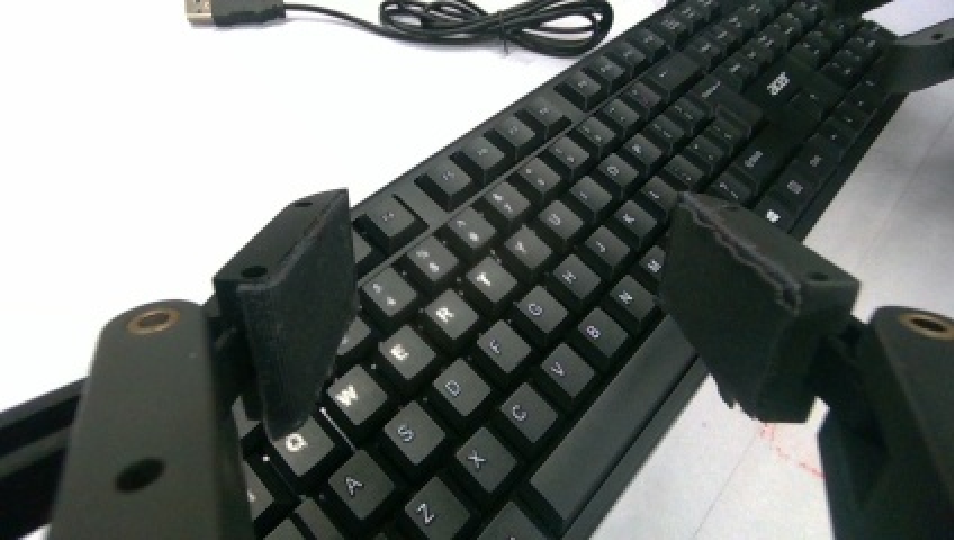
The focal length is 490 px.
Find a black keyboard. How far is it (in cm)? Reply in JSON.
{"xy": [518, 376], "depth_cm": 15.3}
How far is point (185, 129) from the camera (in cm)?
20.3
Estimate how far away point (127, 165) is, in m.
0.19
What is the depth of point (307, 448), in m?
0.13
